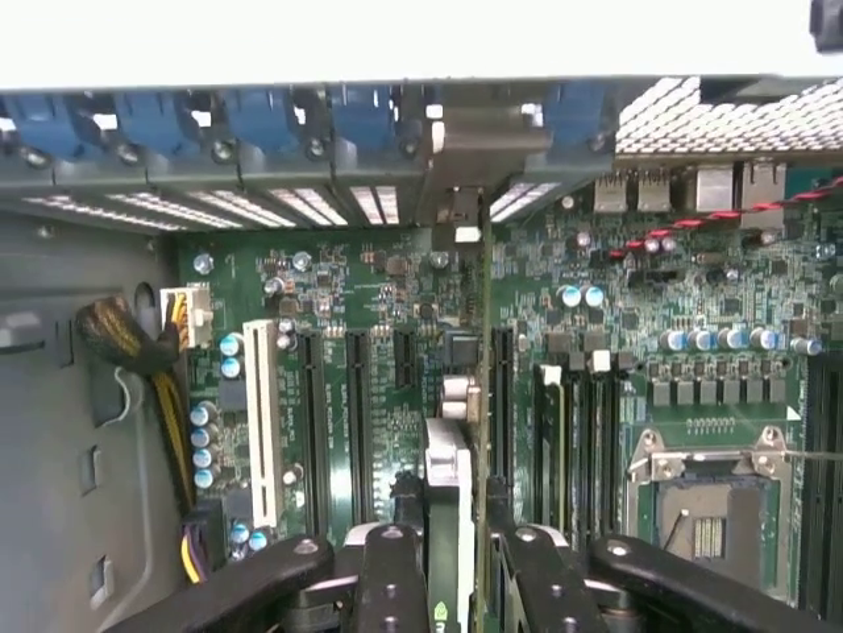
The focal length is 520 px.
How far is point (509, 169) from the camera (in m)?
0.118
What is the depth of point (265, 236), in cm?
22.3
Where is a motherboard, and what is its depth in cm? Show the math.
Location: (651, 346)
Edge pixels: (189, 374), (803, 403)
Size in pixels = √((803 − 189)² + (403 − 374)²) = 615 px
Physical size ≈ 27.7 cm
Depth = focal length × physical size / size in pixels = 520 × 27.7 / 615 = 23.4 cm
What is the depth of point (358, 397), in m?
0.227
